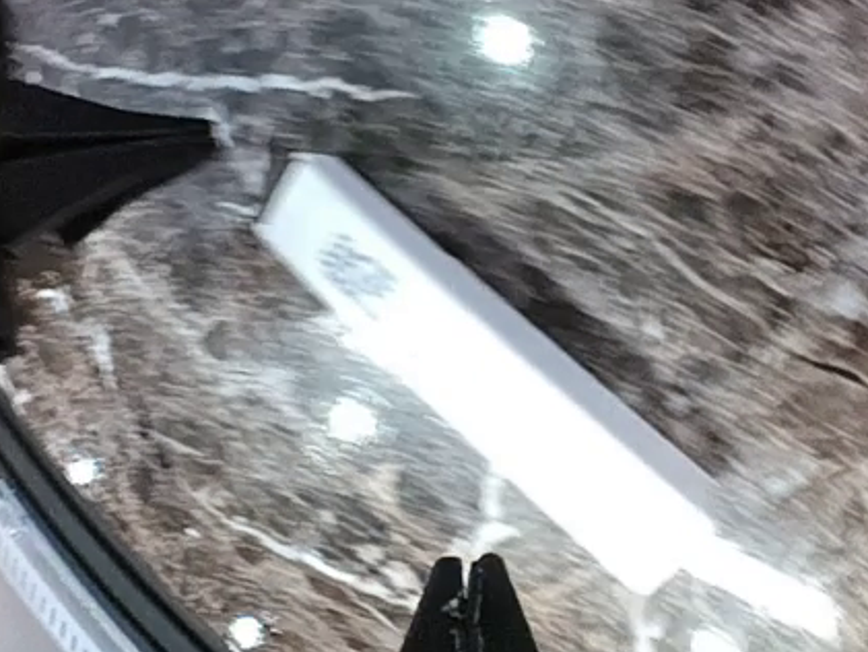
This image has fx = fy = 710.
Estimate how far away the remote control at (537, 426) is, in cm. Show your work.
Physical size ≈ 3.5 cm
Edges: (498, 472), (585, 372)
Size in the image = √((585 − 498)² + (472 − 372)²) = 133 px
Depth = focal length × physical size / size in the image = 710 × 3.5 / 133 = 18.7 cm
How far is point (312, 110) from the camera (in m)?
0.234
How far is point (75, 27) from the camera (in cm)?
30.4
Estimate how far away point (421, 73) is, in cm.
21.5
